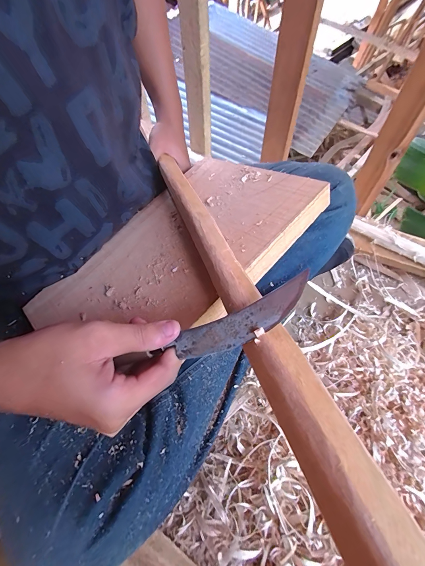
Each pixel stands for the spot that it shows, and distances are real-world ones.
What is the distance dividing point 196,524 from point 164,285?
316 mm

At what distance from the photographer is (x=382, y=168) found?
0.505 m

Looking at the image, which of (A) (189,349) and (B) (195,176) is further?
(B) (195,176)

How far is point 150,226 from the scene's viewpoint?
1.202 ft

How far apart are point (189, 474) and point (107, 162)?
326 mm

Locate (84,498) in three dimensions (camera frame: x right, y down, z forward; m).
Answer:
(-0.102, 0.171, 0.227)

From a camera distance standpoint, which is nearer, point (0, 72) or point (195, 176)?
point (0, 72)

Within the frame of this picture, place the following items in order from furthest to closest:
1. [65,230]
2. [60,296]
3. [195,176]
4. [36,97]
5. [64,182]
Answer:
[195,176] > [60,296] > [65,230] > [64,182] > [36,97]

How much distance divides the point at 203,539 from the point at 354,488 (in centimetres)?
33.4

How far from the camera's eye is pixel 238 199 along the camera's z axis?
348 mm

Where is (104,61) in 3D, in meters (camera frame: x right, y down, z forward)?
(-0.090, -0.184, 0.237)

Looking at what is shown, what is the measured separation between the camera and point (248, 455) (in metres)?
0.394

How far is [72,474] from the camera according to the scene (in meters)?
0.235

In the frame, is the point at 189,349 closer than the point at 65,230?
Yes

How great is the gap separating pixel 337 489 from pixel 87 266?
1.074ft

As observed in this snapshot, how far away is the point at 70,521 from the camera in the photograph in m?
0.216

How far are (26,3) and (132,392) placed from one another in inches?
9.46

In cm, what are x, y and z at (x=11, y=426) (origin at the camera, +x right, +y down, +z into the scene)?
(-18.5, 13.3, 26.3)

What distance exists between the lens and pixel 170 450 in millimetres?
267

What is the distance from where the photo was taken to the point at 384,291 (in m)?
0.519

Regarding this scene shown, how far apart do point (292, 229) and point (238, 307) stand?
0.430 feet

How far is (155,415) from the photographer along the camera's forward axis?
0.886ft

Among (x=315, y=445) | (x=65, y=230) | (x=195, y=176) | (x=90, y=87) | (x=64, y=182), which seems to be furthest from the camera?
(x=195, y=176)
